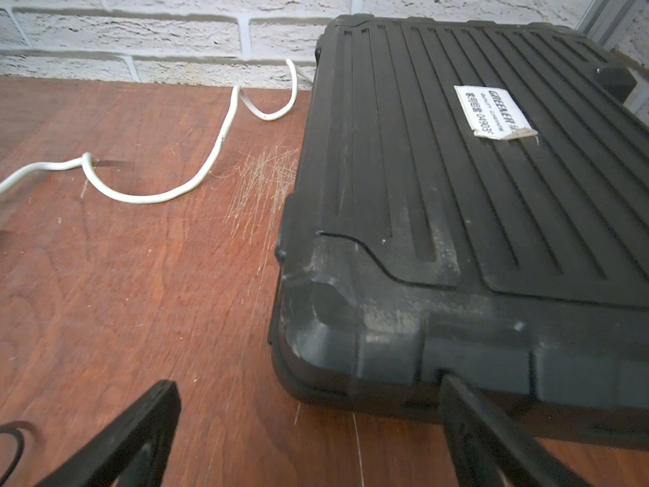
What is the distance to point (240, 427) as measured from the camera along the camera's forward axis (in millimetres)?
139

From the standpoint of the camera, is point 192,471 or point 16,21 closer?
point 192,471

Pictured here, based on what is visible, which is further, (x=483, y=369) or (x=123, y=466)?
(x=483, y=369)

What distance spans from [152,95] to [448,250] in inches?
15.57

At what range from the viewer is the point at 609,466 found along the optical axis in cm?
13.7

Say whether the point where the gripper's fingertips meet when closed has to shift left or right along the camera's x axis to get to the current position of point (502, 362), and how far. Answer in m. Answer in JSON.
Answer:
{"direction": "right", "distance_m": 0.061}

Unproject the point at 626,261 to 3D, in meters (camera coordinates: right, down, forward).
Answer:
(0.124, 0.007, 0.117)

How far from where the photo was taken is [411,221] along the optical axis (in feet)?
0.418

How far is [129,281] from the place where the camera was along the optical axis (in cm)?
18.5

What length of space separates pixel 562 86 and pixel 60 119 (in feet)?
1.638

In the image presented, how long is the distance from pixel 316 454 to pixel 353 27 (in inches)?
13.97

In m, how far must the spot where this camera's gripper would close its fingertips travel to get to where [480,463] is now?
0.050

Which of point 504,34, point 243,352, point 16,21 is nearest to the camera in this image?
point 243,352

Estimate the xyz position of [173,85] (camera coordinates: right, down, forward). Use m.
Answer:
(-0.200, -0.195, 0.352)

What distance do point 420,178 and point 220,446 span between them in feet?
0.533

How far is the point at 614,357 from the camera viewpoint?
9.2 centimetres

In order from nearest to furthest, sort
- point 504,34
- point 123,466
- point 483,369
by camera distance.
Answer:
1. point 123,466
2. point 483,369
3. point 504,34

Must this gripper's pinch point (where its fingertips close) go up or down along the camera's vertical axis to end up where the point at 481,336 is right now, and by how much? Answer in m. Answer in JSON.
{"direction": "up", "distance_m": 0.021}

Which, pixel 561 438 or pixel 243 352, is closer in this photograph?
pixel 561 438

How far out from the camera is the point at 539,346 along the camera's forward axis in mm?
93

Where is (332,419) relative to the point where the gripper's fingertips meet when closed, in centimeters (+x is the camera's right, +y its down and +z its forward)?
(0.7, 3.5, 4.7)

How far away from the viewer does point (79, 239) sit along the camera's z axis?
204mm

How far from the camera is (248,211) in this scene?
22.3cm

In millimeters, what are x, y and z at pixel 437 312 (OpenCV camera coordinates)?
(39, 23, 98)

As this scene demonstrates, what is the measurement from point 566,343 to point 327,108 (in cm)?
17.1

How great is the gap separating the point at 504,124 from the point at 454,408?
0.548 ft

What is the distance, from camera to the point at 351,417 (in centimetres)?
14.2
